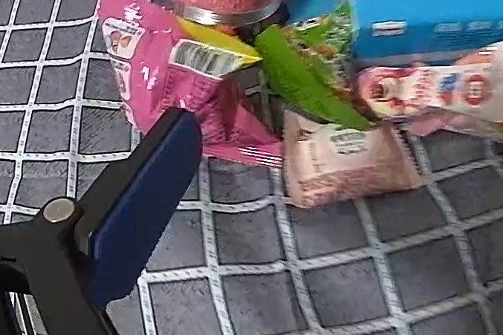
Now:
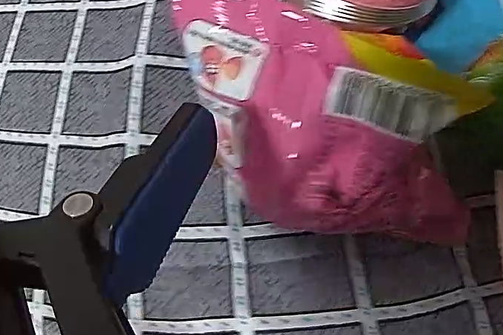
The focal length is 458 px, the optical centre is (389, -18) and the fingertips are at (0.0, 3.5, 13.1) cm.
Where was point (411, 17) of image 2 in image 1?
[253, 19]
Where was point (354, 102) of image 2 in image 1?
[185, 57]
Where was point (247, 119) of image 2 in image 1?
[130, 68]
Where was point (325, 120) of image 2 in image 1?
[168, 67]
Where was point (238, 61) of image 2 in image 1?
[128, 38]
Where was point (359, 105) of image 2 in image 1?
[187, 59]
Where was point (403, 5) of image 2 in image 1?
[242, 10]
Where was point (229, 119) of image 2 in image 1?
[123, 70]
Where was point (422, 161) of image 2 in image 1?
[238, 102]
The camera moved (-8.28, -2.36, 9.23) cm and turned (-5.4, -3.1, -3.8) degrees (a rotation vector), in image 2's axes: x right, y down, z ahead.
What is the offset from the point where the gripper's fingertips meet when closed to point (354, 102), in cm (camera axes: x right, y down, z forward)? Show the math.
Match in image 1: (185, 57)
Lens distortion: too large to triangulate
Estimated depth ≈ 12.8 cm
Right of the camera = (x − centre x) × depth / focal length = (354 − 389) × 12.8 / 458 = -1.0 cm
Down from the camera = (y − centre y) × depth / focal length = (102 − (-18)) × 12.8 / 458 = 3.4 cm
From the fingertips = (right, down, depth) − fingertips = (-1.0, 3.4, 12.8) − (0.0, 3.5, 13.1) = (-1.0, -0.1, -0.3) cm
If I closed now, would that point be between the fingertips? yes
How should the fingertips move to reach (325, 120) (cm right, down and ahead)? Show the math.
Match in image 1: (168, 67)
Lens distortion: too large to triangulate
Estimated depth ≈ 12.5 cm
Right of the camera = (x − centre x) × depth / focal length = (325 − 389) × 12.5 / 458 = -1.7 cm
Down from the camera = (y − centre y) × depth / focal length = (120 − (-18)) × 12.5 / 458 = 3.8 cm
From the fingertips = (right, down, depth) − fingertips = (-1.7, 3.8, 12.5) − (0.0, 3.5, 13.1) = (-1.7, 0.3, -0.6) cm
If I closed now, would that point be between the fingertips? yes
